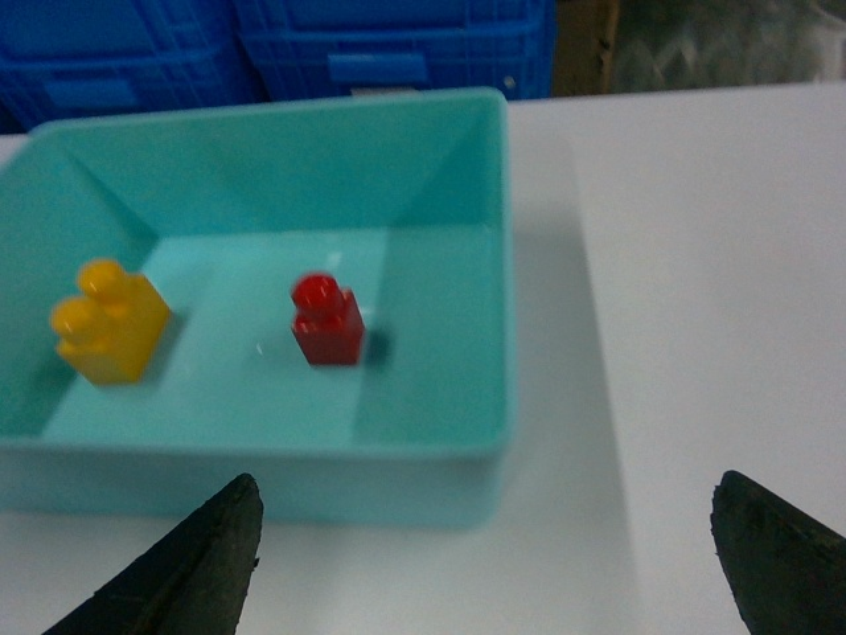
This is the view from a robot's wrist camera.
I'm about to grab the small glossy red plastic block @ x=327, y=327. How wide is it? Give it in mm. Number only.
39
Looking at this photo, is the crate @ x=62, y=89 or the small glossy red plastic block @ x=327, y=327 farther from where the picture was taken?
crate
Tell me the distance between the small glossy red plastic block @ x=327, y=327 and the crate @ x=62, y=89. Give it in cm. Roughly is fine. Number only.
52
